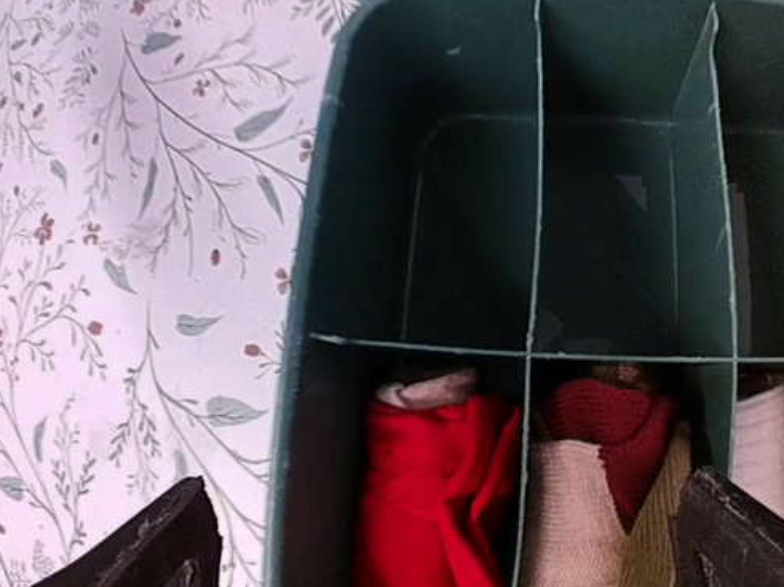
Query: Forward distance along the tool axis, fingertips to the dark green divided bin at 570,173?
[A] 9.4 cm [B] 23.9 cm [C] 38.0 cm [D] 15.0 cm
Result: D
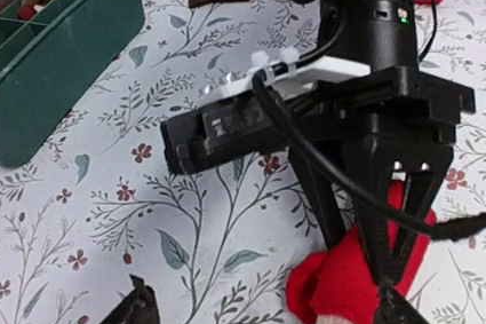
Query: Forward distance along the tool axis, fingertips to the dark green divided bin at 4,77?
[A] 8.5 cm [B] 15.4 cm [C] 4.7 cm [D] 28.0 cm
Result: B
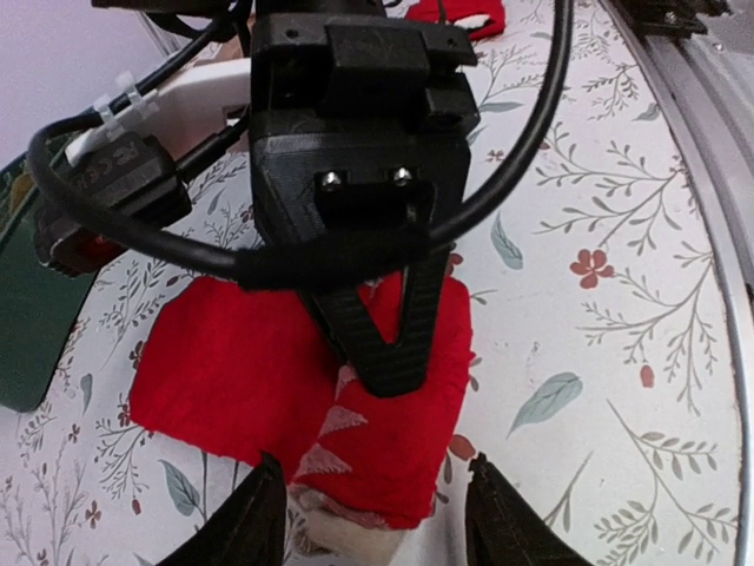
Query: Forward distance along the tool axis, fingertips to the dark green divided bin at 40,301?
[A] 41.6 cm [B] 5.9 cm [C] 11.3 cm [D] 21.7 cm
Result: C
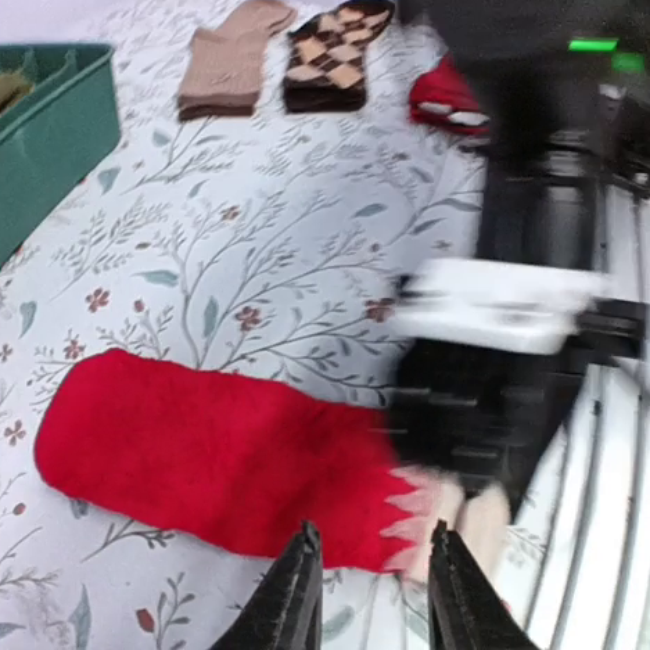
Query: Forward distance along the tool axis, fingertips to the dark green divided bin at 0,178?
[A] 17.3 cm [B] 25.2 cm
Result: A
